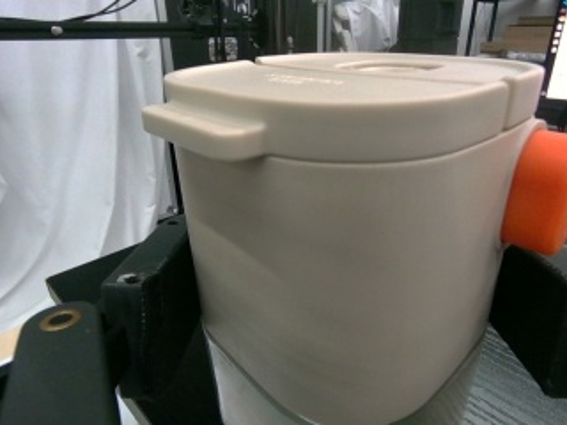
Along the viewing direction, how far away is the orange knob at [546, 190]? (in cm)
6.1cm
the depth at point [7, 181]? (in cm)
146.4cm
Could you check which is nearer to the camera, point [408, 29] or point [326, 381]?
Point [326, 381]
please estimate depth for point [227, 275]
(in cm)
7.1cm
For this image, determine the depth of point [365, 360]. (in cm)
6.4cm
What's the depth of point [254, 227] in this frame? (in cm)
6.1cm
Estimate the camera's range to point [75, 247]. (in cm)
162.6cm
